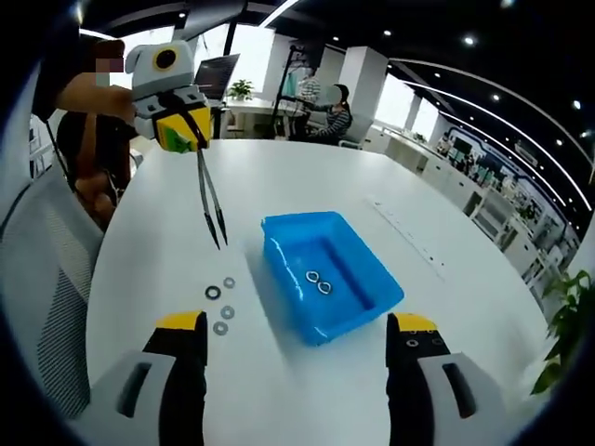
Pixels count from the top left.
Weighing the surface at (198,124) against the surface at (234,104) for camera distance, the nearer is the surface at (198,124).
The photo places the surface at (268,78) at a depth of 3.29 meters.
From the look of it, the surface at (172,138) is 0.12 meters from the camera.
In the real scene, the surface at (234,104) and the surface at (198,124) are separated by 2.25 meters, point to point.
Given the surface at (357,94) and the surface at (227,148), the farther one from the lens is the surface at (357,94).
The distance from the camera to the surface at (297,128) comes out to 2.17 meters.
